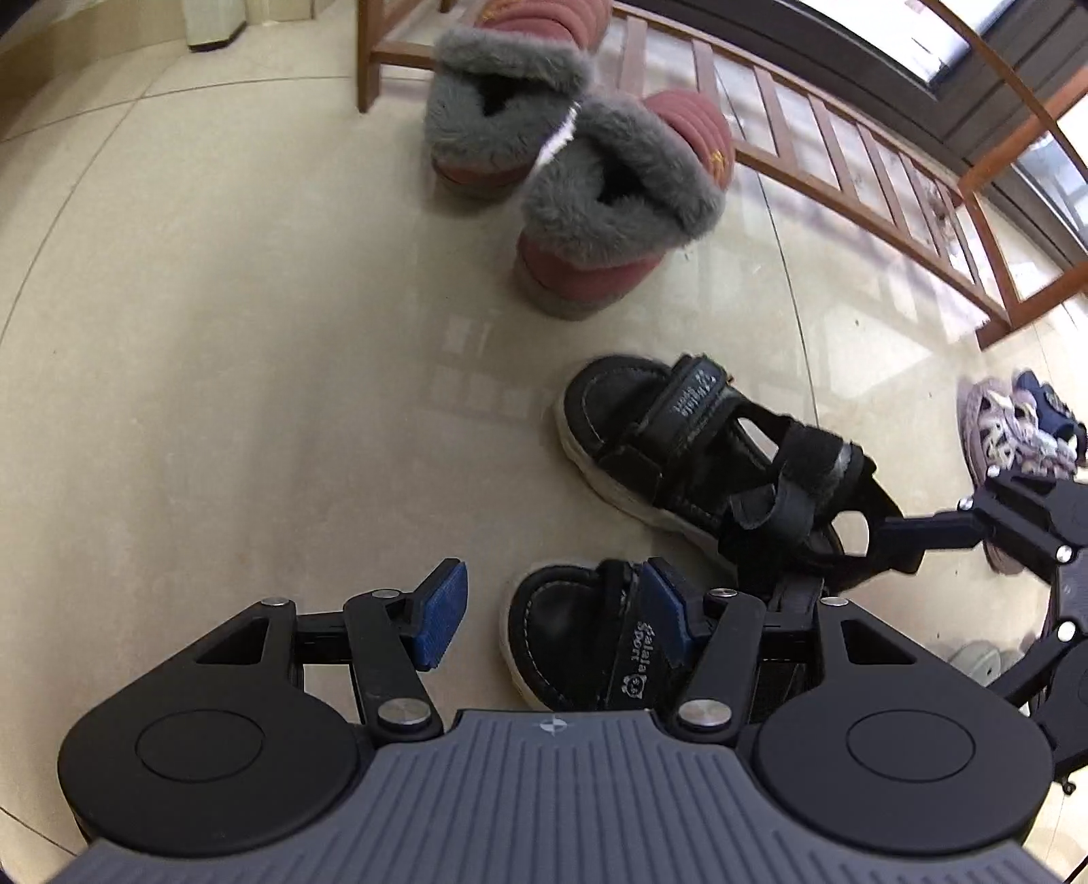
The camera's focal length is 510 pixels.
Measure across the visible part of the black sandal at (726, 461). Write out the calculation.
Real span ≈ 7.5 cm
Edge pixels: (680, 532), (762, 407)
Span in the image = √((762 − 680)² + (532 − 407)²) = 149 px
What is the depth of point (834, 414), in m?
0.330
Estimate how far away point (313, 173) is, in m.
0.286
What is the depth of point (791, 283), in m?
0.358
